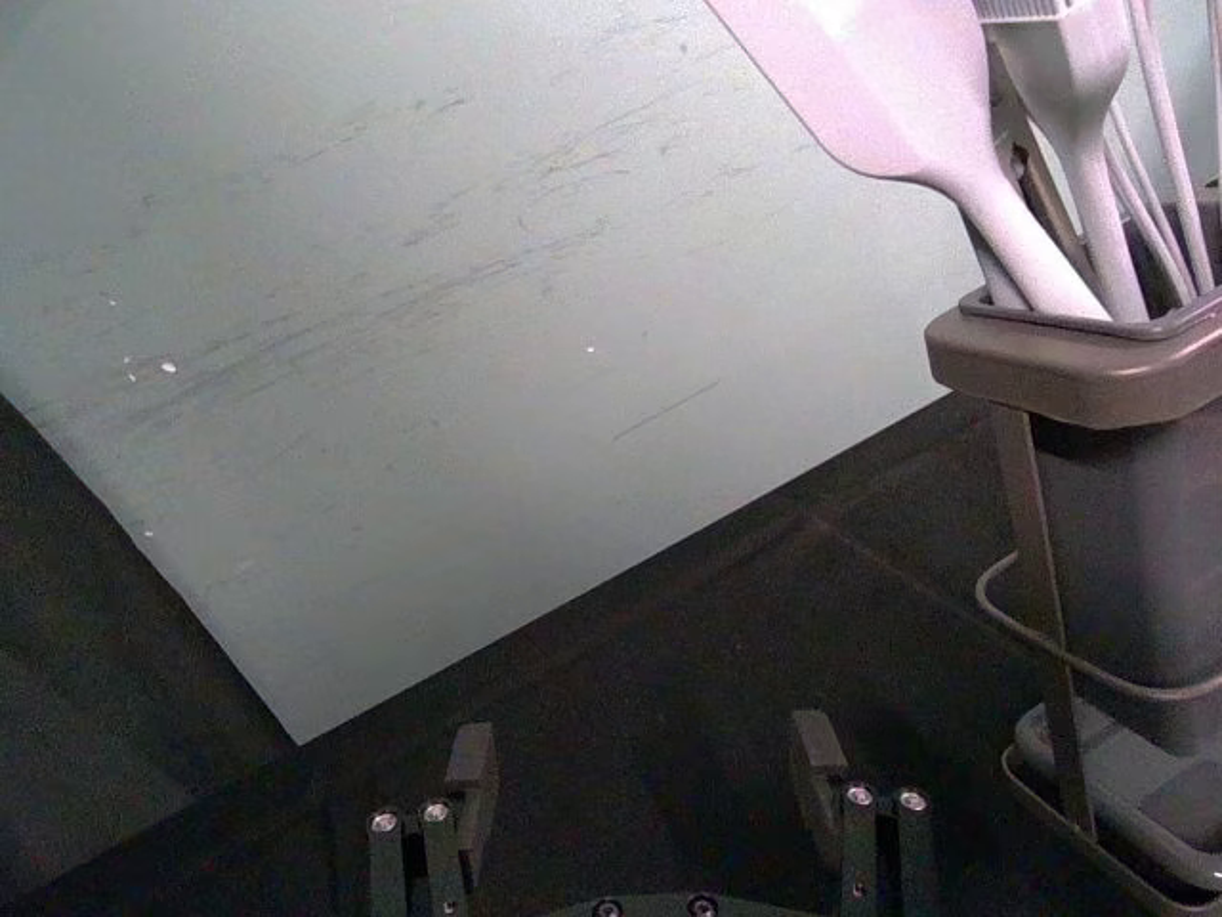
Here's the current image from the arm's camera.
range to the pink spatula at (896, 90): 13 cm.
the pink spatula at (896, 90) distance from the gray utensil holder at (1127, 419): 7 cm.
